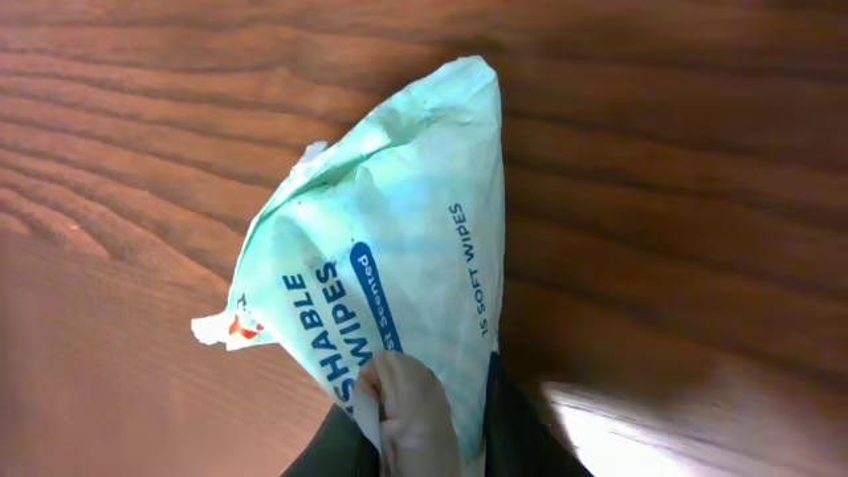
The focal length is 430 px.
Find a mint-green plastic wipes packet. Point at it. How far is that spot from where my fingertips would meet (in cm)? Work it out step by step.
Where the fingertips would meet: at (419, 394), depth ≈ 9.5 cm
Mint-green plastic wipes packet: at (369, 277), depth ≈ 7.1 cm
Ahead = object depth - fingertip depth = 7.1 - 9.5 = -2.4 cm
Right of the fingertips ≈ -0.8 cm
Down from the fingertips ≈ -2.8 cm
Distance = √(ahead² + right² + down²) = √((-2.4)² + (-0.8)² + (-2.8)²) = 3.8 cm
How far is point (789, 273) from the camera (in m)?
0.075
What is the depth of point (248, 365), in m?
0.140
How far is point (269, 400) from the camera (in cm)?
13.8
